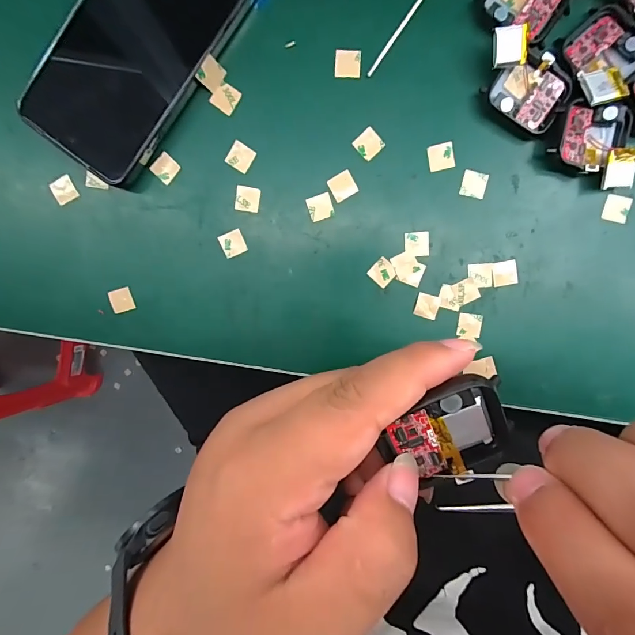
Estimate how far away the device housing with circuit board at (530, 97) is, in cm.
22.4
